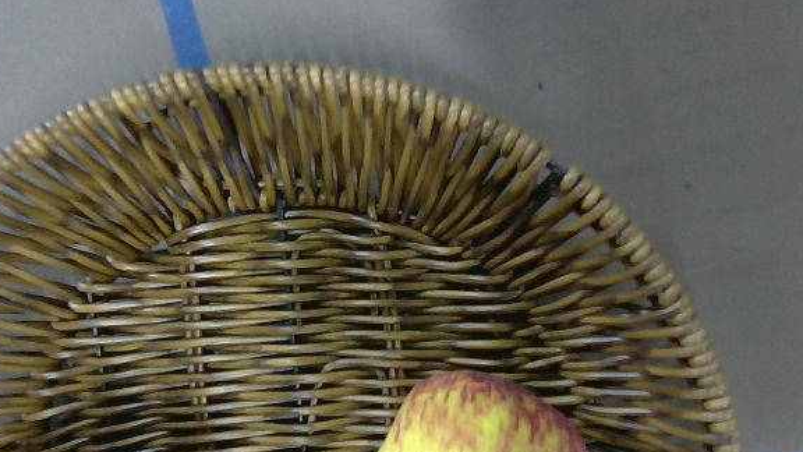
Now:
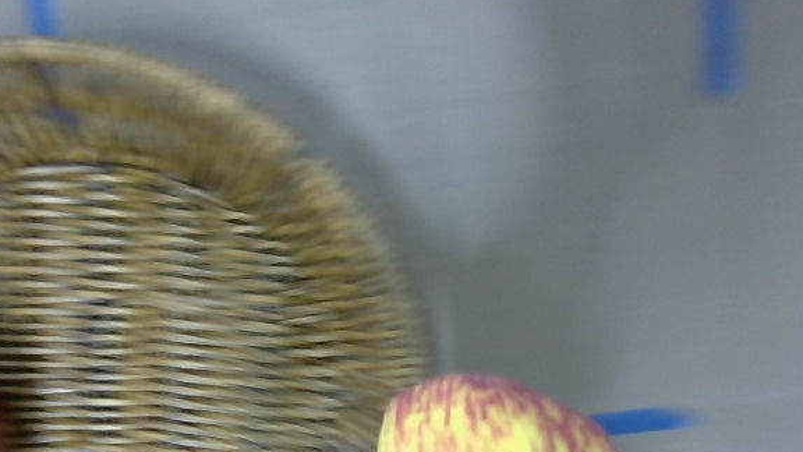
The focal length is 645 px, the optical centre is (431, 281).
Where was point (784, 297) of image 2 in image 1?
out of view
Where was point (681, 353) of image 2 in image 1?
out of view
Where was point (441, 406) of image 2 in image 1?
moved
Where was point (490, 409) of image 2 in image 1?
moved
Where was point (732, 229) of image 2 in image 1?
out of view
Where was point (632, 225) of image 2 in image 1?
out of view
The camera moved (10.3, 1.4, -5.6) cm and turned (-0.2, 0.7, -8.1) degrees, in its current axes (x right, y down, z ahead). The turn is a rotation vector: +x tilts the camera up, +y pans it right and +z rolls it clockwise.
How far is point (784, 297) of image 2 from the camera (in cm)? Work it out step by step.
Match in image 1: out of view, so can't triangulate
Depth ≈ 25.3 cm
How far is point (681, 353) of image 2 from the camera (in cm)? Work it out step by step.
Match in image 1: out of view, so can't triangulate
Depth ≈ 25.6 cm
